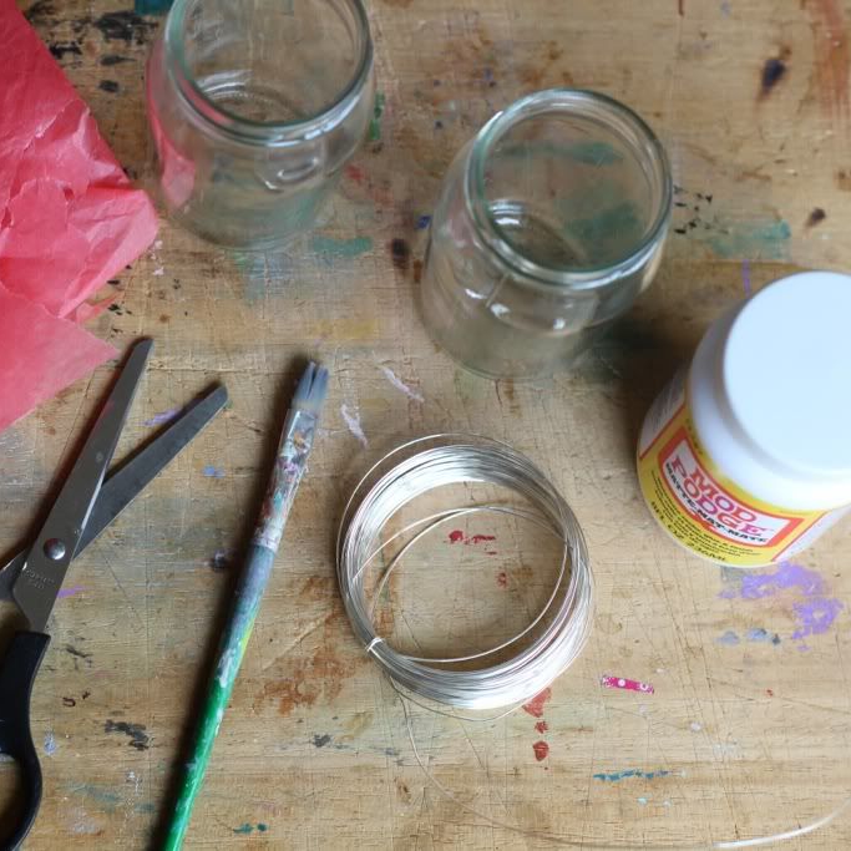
End to end, the scissor blade at pixel (76, 500) spans about 103mm.
The Euclidean distance from the empty glass jar at pixel (546, 232) to the jar mouth opening at pixel (617, 128) measures 52mm.
The estimated width of the empty glass jar at pixel (546, 232) is 76mm.
